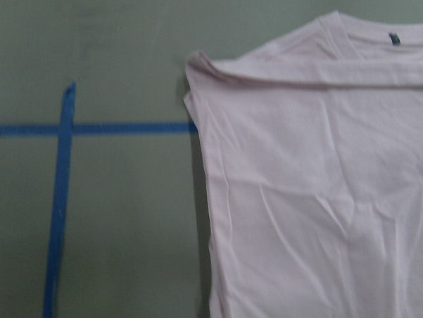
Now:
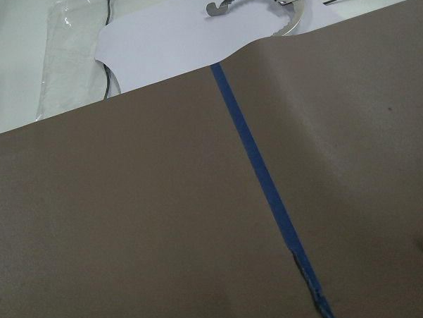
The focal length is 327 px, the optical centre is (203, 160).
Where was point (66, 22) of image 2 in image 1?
out of view
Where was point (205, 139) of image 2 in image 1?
out of view
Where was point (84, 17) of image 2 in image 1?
out of view
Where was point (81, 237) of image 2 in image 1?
out of view
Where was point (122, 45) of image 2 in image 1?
out of view
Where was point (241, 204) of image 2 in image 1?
out of view
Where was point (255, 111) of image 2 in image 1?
out of view
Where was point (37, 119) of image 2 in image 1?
out of view
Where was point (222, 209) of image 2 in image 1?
out of view
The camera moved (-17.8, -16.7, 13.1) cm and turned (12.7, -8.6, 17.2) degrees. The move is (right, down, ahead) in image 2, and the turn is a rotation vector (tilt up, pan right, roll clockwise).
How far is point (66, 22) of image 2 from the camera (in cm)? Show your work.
Match in image 1: out of view, so can't triangulate
Depth by eye ~ 59.3 cm
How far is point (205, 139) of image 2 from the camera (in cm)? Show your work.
Match in image 1: out of view, so can't triangulate
Depth by eye ~ 29.2 cm
